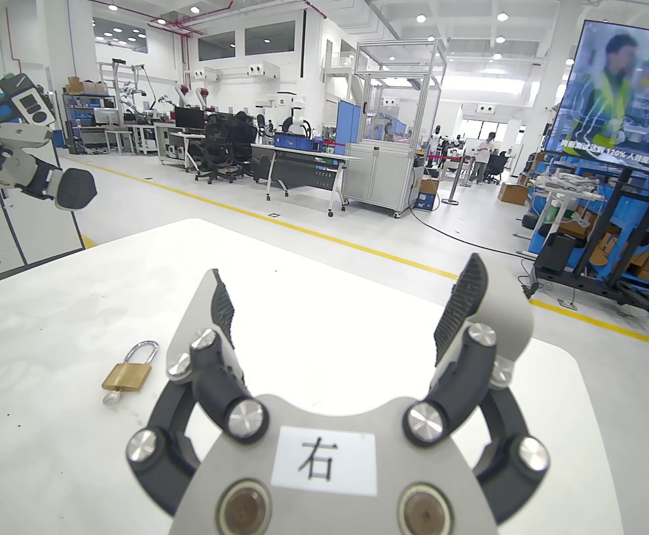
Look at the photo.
The monitor located at (188, 117) is how far from the camera in feet? -> 14.8 feet
